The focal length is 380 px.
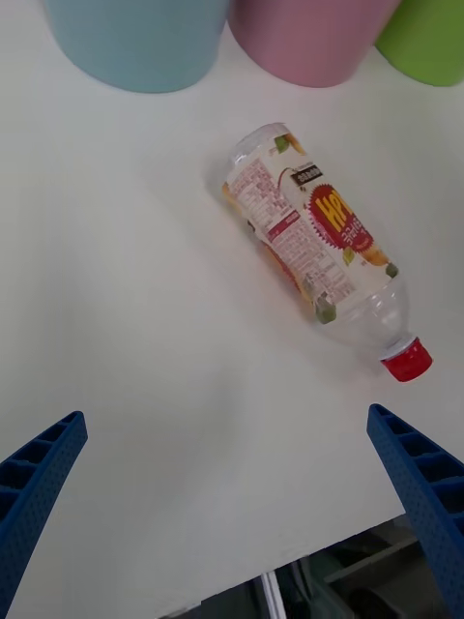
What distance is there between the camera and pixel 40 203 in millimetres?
282

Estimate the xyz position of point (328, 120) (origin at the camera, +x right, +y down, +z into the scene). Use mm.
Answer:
(97, -190, 375)

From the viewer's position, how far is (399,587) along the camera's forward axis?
457 mm

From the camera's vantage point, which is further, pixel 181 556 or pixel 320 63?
pixel 320 63

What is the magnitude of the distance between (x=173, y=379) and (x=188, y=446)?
0.047m

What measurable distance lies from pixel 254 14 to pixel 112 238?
0.246 metres

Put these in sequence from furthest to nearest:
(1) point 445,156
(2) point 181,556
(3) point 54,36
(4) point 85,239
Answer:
(1) point 445,156 → (3) point 54,36 → (4) point 85,239 → (2) point 181,556

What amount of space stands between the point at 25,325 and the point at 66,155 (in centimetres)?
14.0

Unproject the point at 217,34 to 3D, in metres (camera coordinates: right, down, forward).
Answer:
(-0.012, -0.233, 0.317)

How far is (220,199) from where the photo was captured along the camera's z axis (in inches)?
12.56

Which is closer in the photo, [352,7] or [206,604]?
[206,604]

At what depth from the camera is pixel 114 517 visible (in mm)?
241

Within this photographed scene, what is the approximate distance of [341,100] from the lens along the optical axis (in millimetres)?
388

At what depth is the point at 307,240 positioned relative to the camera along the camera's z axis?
0.866 ft

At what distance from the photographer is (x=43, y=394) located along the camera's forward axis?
248 mm

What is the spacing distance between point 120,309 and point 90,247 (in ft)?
0.175

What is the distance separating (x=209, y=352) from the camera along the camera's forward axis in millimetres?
281

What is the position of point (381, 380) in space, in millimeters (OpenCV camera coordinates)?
(123, 57, 310)

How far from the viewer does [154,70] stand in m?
0.311

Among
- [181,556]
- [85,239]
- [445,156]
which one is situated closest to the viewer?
[181,556]

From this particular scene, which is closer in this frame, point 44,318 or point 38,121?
point 44,318

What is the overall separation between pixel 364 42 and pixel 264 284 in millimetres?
243

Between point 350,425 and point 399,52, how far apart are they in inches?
15.60
